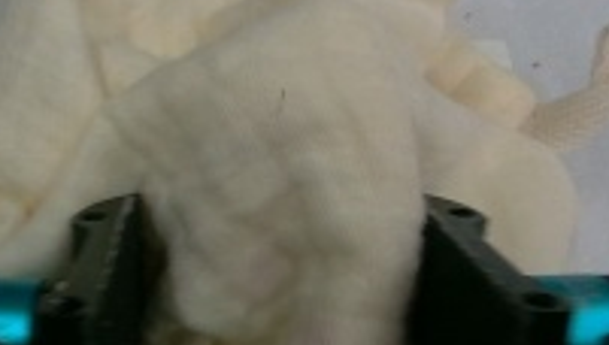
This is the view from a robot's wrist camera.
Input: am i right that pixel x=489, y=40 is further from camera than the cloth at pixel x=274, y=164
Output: Yes
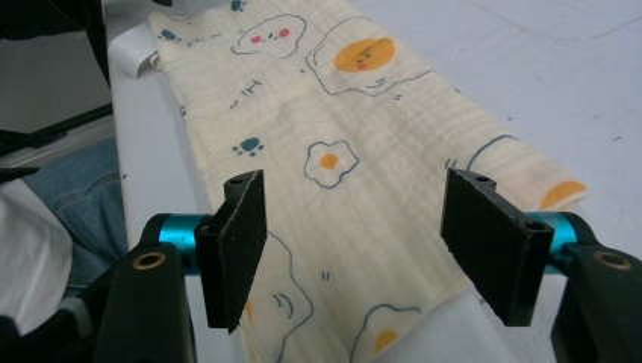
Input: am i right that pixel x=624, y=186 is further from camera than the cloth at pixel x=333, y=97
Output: No
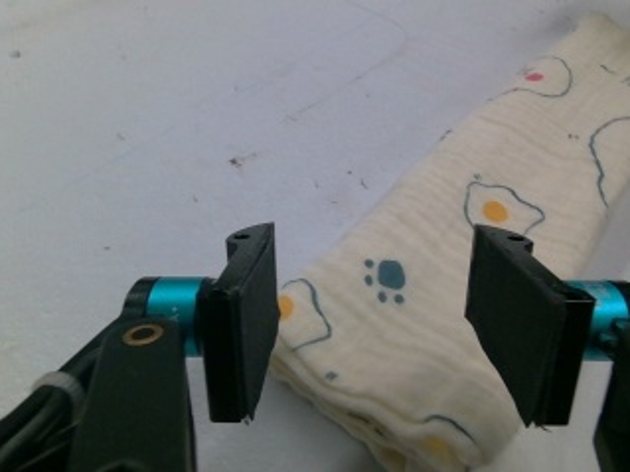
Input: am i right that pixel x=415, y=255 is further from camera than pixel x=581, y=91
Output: No
